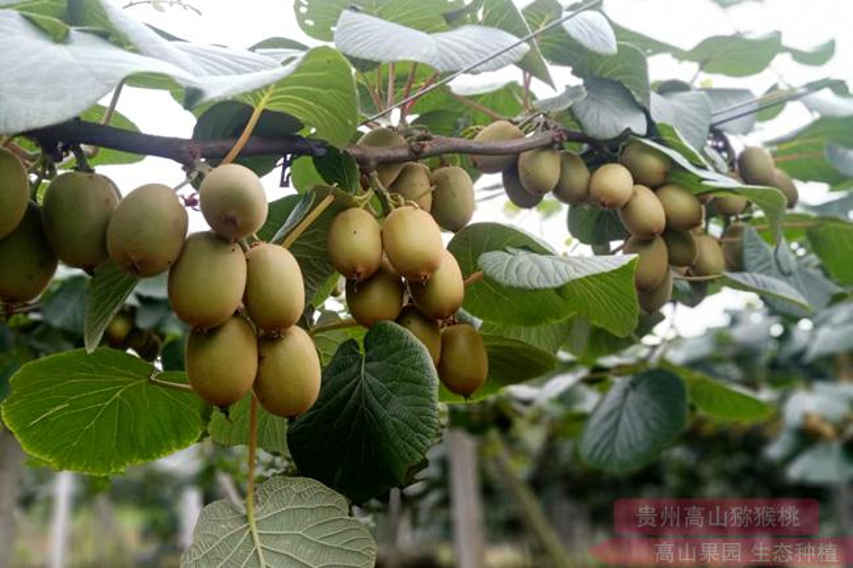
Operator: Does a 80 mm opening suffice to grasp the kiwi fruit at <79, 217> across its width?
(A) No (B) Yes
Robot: B
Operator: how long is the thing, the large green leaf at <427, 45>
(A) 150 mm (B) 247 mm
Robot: A
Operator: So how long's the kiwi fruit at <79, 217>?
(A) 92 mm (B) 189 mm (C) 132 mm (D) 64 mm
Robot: D
